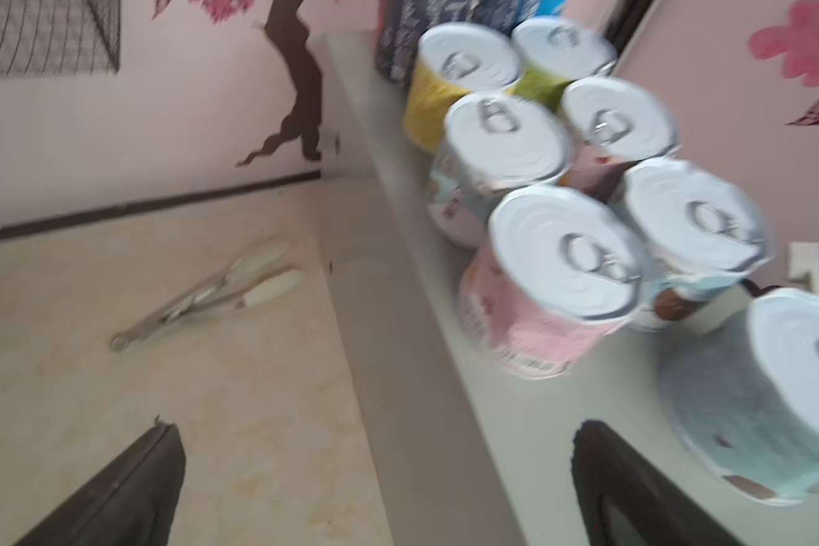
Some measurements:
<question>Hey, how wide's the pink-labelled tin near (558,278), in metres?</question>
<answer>~0.093 m.</answer>
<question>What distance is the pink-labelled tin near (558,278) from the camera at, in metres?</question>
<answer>~0.188 m.</answer>
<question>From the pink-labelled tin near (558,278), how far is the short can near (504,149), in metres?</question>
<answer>~0.080 m.</answer>
